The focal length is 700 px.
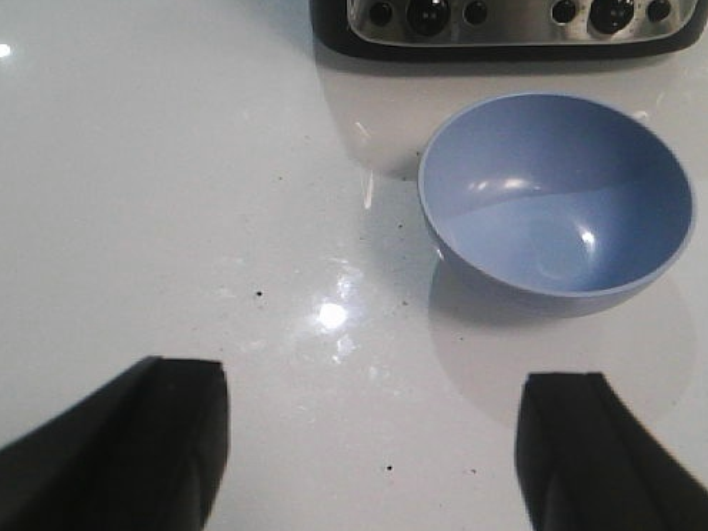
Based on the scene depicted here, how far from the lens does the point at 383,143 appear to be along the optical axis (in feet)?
1.448

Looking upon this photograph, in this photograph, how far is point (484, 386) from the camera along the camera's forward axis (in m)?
0.342

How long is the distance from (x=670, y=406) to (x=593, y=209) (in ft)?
0.383

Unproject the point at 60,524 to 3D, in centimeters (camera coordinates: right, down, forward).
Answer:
(-3.2, 2.8, 8.0)

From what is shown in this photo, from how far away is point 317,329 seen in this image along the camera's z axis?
364 millimetres

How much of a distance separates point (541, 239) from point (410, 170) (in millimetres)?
92

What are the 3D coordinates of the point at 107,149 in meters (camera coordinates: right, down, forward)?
(-0.154, -0.073, 0.446)

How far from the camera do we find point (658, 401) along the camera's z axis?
13.13 inches

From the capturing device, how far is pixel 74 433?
90 mm

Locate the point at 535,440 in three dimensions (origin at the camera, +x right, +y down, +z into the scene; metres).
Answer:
(0.026, 0.025, 0.100)

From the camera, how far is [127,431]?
3.79 inches

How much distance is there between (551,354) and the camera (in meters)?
0.350

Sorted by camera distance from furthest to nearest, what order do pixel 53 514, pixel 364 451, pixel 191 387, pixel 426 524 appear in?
1. pixel 364 451
2. pixel 426 524
3. pixel 191 387
4. pixel 53 514

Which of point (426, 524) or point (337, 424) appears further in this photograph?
point (337, 424)

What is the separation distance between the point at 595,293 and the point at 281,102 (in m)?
0.256

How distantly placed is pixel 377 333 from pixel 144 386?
0.259 m

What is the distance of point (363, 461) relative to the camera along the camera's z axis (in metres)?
0.322

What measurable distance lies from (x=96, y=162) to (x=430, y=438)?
0.267 meters

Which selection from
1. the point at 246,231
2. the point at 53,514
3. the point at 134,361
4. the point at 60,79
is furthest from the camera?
the point at 60,79

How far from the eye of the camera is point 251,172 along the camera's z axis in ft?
1.413

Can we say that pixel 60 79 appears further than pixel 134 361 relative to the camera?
Yes

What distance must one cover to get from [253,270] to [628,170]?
21.2cm

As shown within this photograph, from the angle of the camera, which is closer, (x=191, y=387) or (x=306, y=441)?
(x=191, y=387)
